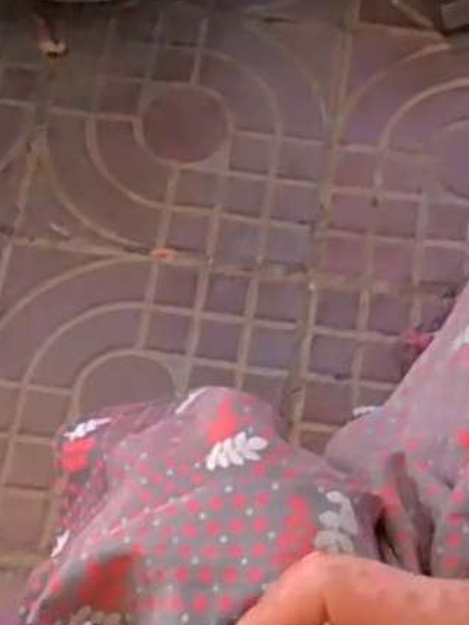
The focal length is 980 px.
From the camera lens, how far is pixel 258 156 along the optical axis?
3.498 feet

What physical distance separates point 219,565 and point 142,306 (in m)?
0.636

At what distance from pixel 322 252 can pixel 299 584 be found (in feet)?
2.403

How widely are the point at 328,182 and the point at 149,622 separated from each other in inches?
29.45

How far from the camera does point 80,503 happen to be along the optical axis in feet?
1.562

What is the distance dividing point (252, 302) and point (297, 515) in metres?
0.618

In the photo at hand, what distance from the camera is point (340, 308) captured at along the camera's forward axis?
3.230ft

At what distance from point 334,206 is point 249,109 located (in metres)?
0.148

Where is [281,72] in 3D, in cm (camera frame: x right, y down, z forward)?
(5.3, -26.9, 111.5)

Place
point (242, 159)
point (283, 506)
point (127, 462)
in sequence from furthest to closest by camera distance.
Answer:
point (242, 159) → point (127, 462) → point (283, 506)

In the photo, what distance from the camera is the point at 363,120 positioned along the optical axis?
1.087 meters

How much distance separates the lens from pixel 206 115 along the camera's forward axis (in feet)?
3.549

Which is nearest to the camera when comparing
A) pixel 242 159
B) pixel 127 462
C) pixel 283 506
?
pixel 283 506

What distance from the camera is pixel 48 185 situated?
3.422 ft

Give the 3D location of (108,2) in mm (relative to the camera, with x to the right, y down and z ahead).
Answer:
(-142, -350, 1133)

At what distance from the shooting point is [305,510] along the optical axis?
1.236 feet

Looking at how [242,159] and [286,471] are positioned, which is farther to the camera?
[242,159]

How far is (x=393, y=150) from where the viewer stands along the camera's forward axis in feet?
3.509

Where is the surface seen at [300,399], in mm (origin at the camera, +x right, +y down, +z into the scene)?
(64, 85, 950)

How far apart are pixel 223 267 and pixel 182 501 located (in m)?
0.626

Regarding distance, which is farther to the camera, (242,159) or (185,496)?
(242,159)

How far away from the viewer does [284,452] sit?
408 millimetres
